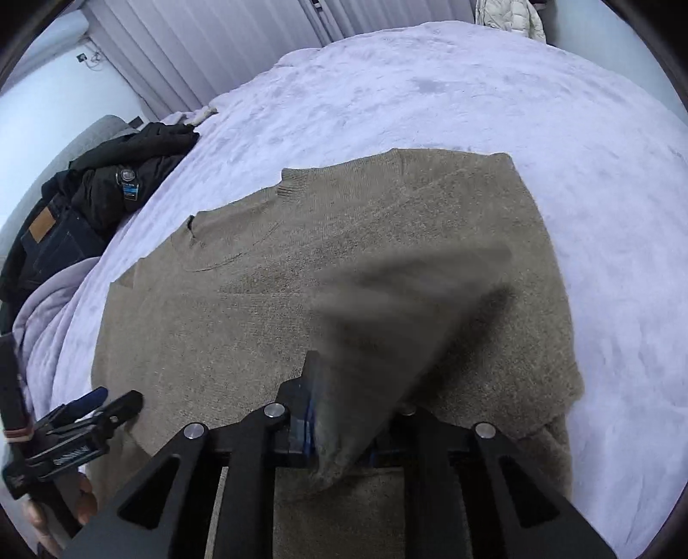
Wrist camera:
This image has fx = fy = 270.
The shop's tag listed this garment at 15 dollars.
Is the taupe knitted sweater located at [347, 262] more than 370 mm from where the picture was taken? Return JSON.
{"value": false}
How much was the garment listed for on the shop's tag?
15 dollars
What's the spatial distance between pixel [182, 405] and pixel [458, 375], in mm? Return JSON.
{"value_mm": 168}
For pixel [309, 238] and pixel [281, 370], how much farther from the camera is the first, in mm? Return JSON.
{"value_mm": 41}
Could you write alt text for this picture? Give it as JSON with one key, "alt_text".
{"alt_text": "Black gripper jaws pinching part of a brownish-grey garment, with dark clothes piled to the left and curtains behind."}
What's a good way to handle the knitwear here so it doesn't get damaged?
Grip gently, avoid stretching it
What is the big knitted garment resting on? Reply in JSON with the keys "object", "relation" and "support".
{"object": "knitted sweater", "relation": "on", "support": "bed"}
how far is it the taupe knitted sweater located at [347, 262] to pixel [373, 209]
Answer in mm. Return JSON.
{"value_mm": 42}
